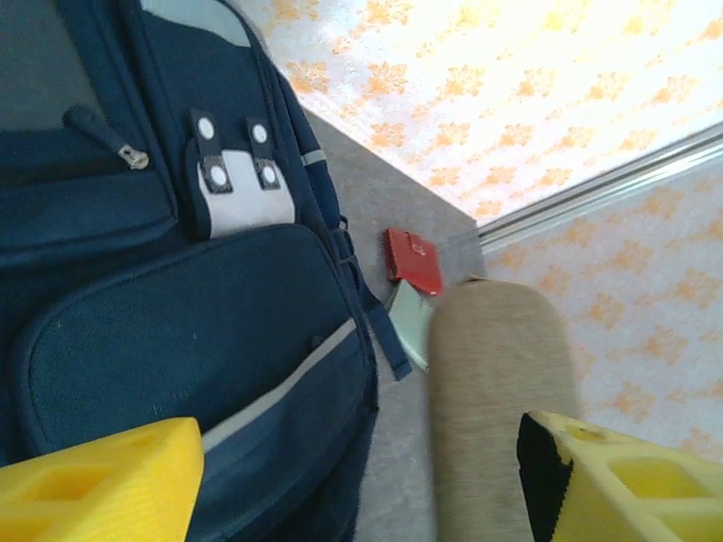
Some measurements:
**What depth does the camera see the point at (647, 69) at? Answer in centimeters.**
About 54 centimeters.

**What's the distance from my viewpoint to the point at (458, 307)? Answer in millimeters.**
About 180 millimeters.

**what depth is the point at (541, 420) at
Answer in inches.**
About 3 inches.

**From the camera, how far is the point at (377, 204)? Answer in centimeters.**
About 61 centimeters.

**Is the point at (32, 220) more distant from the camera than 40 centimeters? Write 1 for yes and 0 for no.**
0

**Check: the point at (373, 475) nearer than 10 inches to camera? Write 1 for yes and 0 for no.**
0

